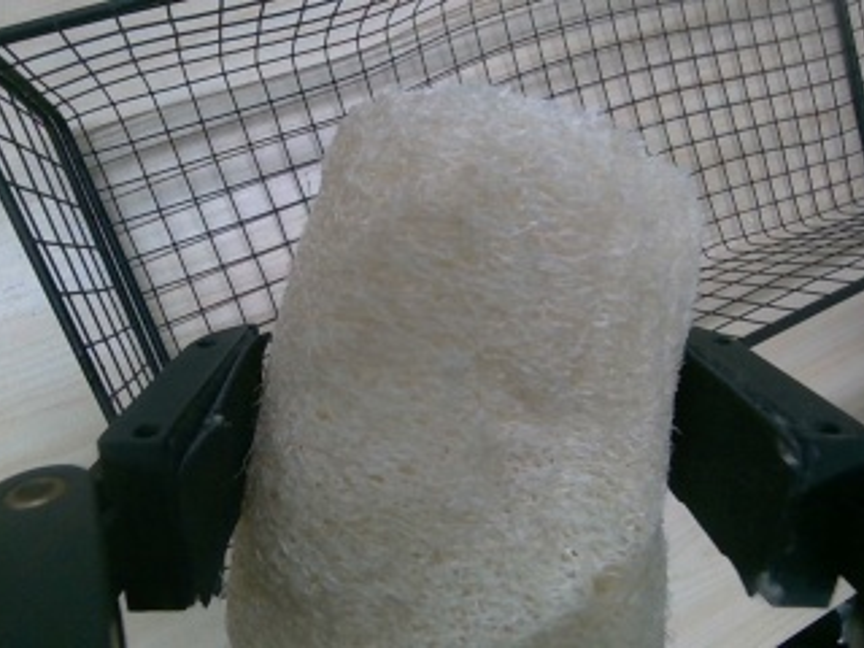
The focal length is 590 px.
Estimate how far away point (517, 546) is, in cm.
7.2
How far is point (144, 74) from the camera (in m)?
0.207
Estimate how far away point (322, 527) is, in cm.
7.5
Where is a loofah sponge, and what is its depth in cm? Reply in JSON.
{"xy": [452, 519], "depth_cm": 7.2}
